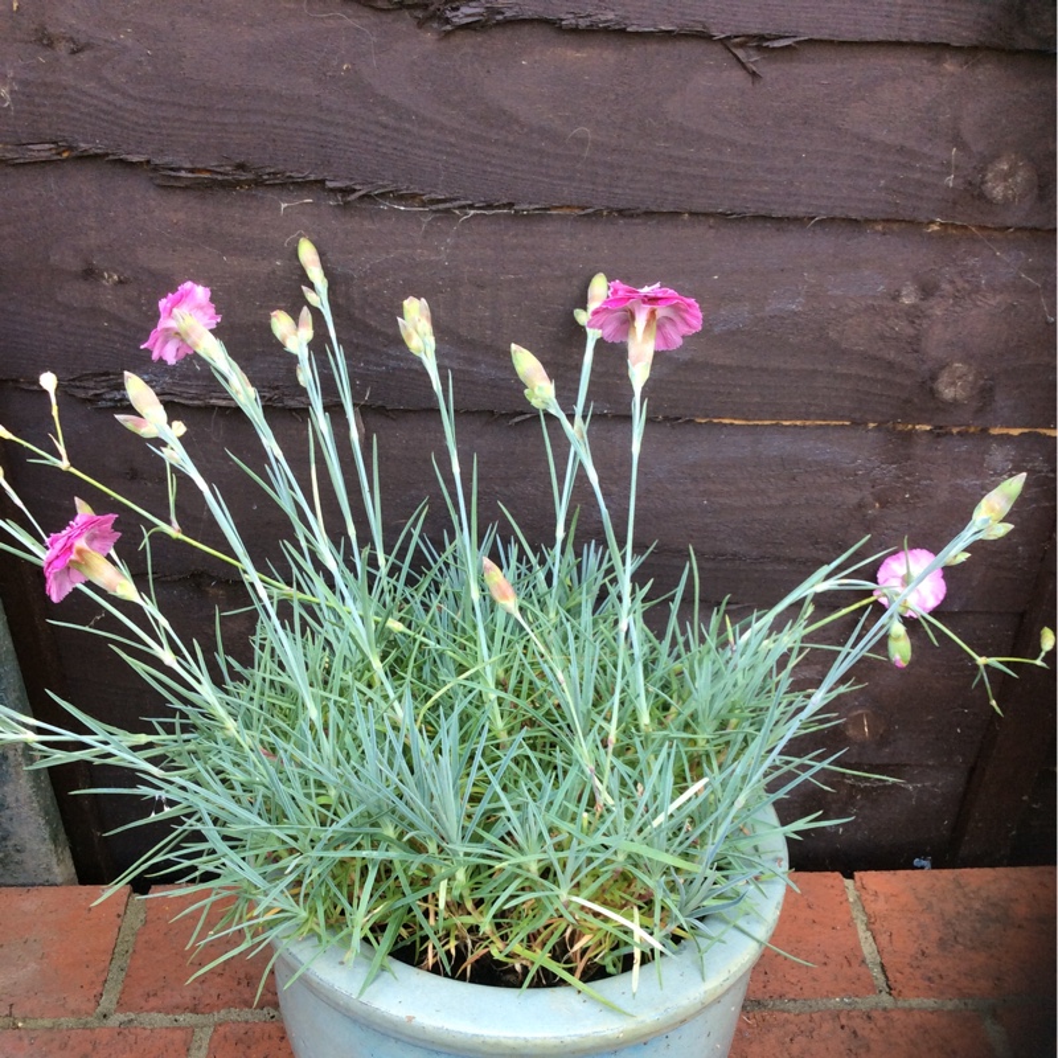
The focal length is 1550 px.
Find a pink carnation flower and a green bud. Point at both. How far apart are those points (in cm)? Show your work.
Pink carnation flower: at (644, 310), depth ≈ 59.5 cm
Green bud: at (533, 377), depth ≈ 59.3 cm
Offset across the image ≈ 5.0 cm
Depth offset = 59.5 − 59.3 = 0.2 cm
Total distance = √(offset across the image² + depth offset²) = √(5.0² + 0.2²) = 5.0 cm
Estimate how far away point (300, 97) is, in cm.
71.8
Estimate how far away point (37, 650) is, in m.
0.84
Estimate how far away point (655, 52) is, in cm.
71.7
